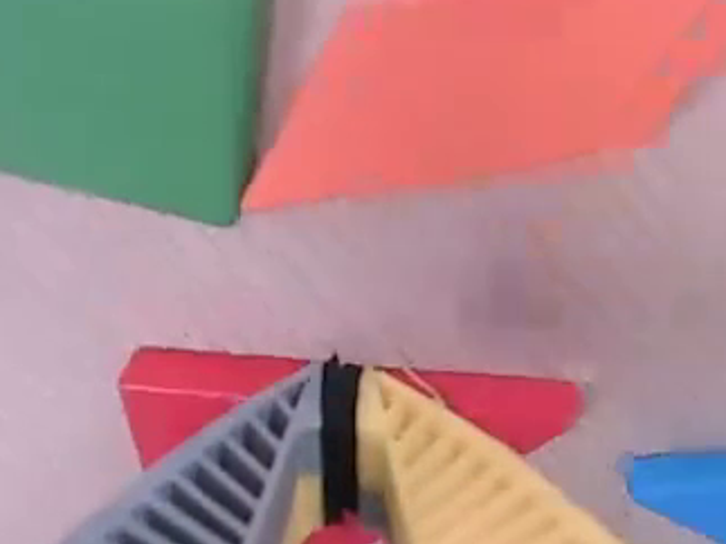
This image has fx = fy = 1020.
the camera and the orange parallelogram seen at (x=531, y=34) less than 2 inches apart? nope
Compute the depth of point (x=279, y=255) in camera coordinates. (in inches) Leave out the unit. 5.3
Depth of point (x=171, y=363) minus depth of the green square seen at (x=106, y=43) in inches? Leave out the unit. 1.6
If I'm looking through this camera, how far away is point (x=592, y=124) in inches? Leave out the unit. 4.5
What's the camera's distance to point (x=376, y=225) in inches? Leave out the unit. 5.1
